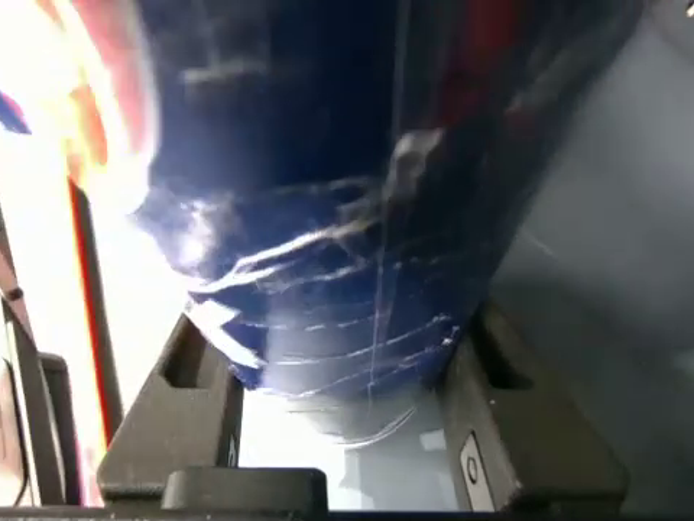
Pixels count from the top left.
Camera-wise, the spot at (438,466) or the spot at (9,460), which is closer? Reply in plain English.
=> Should be the spot at (438,466).
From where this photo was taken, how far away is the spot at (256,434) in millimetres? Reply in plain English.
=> 180 mm.
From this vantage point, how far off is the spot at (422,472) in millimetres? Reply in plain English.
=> Around 175 mm.
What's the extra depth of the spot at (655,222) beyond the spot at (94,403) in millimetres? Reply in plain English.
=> Approximately 28 mm.
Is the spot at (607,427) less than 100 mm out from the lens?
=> no
